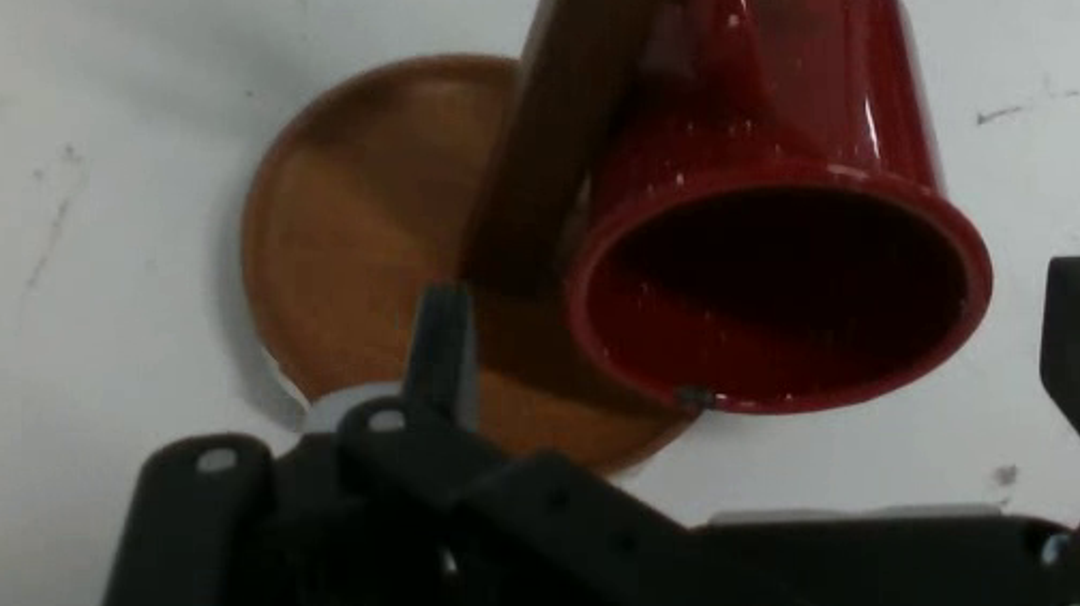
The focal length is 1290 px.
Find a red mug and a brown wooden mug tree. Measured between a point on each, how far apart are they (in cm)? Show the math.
Red mug: pixel (776, 260), depth ≈ 36.8 cm
Brown wooden mug tree: pixel (438, 168), depth ≈ 39.5 cm
Gap across the image ≈ 10.2 cm
Depth gap = 39.5 − 36.8 = 2.7 cm
Total distance = √(gap across the image² + depth gap²) = √(10.2² + 2.7²) = 10.6 cm
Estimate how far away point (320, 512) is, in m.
0.131
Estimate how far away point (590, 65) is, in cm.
29.3
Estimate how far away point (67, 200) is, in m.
0.381
